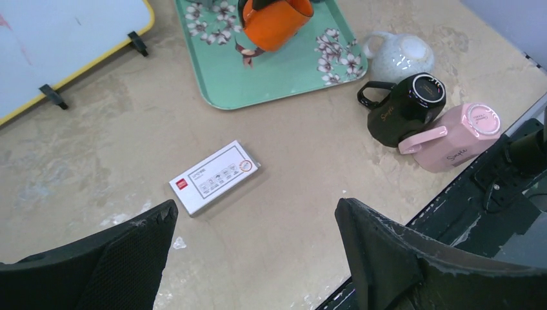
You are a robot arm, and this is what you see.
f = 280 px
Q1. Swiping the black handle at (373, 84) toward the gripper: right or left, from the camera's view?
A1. left

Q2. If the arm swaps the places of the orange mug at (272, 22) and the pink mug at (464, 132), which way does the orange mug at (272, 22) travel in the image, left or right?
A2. right

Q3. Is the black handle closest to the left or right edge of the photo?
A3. right

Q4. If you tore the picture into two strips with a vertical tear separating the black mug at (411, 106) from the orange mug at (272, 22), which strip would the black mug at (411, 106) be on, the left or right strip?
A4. right

